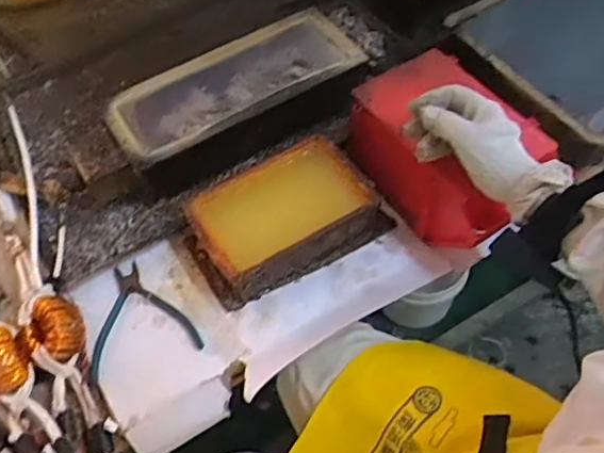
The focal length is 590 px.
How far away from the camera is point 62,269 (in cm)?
74.1

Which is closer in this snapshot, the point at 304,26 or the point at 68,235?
the point at 68,235

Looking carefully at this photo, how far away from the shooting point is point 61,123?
88.7 cm

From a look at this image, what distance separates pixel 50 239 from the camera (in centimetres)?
75.8

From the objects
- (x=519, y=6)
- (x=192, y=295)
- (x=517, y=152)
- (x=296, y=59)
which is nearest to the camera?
(x=517, y=152)

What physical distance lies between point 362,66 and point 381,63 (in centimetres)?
2.8

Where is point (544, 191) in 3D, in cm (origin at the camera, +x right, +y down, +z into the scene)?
(22.4, -3.2, 55.4)

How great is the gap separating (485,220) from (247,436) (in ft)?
2.54

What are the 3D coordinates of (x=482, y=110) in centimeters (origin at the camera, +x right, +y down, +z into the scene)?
(17.8, -11.5, 59.2)

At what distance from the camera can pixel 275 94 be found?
30.74 inches

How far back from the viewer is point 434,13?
1.01m

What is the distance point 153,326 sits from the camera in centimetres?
68.7

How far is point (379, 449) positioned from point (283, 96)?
0.45 m

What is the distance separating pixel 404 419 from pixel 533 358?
1.08 meters

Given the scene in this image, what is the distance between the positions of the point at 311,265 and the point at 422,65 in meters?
0.28

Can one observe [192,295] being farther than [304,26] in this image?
No

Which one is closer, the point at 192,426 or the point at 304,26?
the point at 192,426

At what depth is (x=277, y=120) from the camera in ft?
2.56

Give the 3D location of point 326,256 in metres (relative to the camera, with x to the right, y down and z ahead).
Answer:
(0.029, 0.036, 0.718)

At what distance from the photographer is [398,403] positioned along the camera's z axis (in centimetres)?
63.4

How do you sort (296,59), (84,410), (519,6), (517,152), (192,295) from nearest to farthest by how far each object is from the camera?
(517,152) → (84,410) → (192,295) → (296,59) → (519,6)

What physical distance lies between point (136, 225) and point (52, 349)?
0.633 ft

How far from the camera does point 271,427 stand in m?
1.22
